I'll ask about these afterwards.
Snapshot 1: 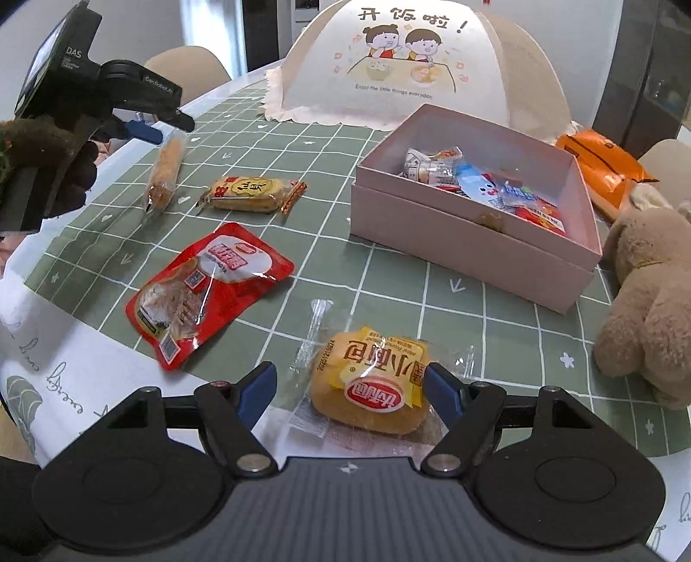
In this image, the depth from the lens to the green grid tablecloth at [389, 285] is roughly 9.4 inches.
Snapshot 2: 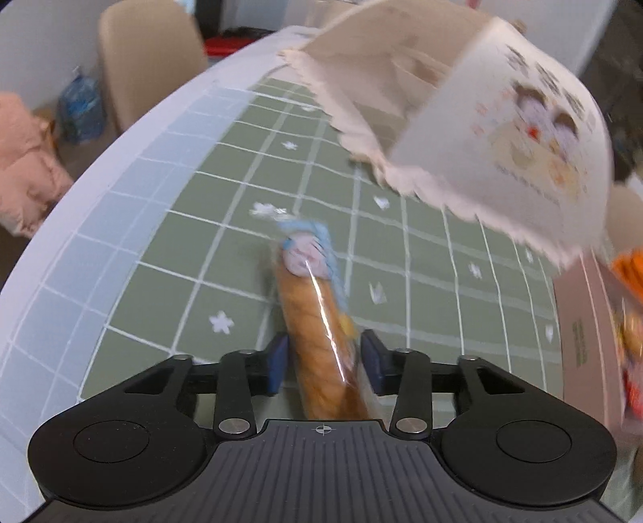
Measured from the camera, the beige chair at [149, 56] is 21.0 inches away.
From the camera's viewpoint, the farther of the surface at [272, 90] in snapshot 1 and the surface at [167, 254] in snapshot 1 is the surface at [272, 90] in snapshot 1.
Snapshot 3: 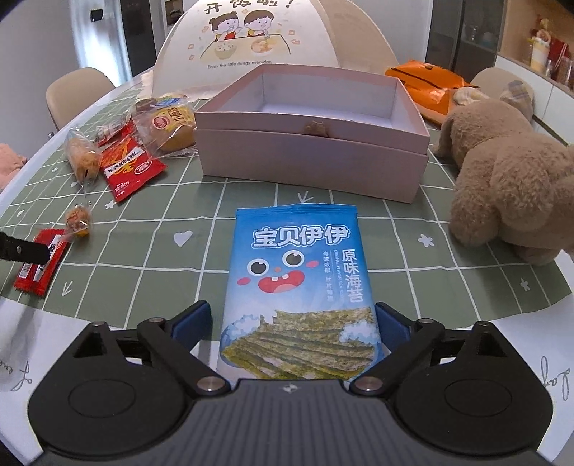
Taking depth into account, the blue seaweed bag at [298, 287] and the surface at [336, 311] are 1.0 inches apart.
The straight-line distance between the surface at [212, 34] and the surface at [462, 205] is 19.5 inches.
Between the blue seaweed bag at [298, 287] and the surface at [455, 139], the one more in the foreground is the blue seaweed bag at [298, 287].
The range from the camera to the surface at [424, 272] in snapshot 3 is 6.8 inches.
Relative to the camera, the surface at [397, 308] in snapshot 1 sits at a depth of 8.9 inches.
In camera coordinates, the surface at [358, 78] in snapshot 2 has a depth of 17.3 inches.
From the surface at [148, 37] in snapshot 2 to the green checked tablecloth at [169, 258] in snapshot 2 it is 29.2 inches.
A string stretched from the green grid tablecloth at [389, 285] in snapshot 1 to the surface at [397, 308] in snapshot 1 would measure 0.8 inches.
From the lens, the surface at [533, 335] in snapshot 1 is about 8.3 inches away.
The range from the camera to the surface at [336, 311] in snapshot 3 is 5.5 inches.
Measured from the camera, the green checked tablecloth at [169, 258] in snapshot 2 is 7.2 inches away.
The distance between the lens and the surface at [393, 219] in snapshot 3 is 8.1 inches.
